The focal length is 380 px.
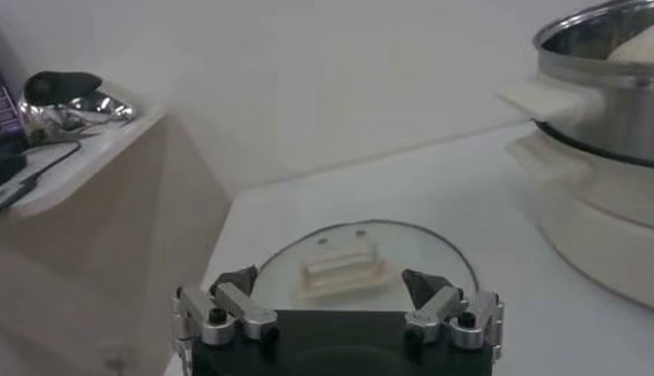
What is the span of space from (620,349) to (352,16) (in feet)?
1.79

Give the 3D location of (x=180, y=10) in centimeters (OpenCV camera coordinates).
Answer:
(-24.2, -29.3, 61.0)

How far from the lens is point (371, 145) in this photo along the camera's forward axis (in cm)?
72.0

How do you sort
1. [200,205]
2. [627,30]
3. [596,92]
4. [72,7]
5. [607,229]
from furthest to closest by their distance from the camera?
[200,205]
[72,7]
[627,30]
[607,229]
[596,92]

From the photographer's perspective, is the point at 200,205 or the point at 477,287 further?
the point at 200,205

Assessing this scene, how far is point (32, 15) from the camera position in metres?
0.61

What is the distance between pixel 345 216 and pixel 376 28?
1.030 ft

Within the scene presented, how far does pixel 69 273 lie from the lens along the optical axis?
34.77 inches

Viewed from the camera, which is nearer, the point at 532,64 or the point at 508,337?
the point at 508,337

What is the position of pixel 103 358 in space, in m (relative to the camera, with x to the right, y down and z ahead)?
(-0.620, 0.473, 1.029)

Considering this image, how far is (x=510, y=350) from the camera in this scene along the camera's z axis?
33.9 centimetres

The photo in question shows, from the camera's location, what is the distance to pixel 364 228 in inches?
21.24

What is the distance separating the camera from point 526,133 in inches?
25.64

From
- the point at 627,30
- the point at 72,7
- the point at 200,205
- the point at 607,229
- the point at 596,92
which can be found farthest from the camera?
the point at 200,205

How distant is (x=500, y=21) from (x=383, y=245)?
419 millimetres

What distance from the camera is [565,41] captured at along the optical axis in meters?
0.39

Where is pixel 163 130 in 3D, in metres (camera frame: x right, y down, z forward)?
(-0.314, -0.111, 0.713)

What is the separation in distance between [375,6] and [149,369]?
1.09m

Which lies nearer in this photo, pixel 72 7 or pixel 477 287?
pixel 477 287

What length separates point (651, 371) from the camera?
0.30 metres

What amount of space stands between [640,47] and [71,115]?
2.507ft

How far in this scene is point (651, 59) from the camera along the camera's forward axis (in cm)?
35.6

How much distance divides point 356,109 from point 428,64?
5.69 inches
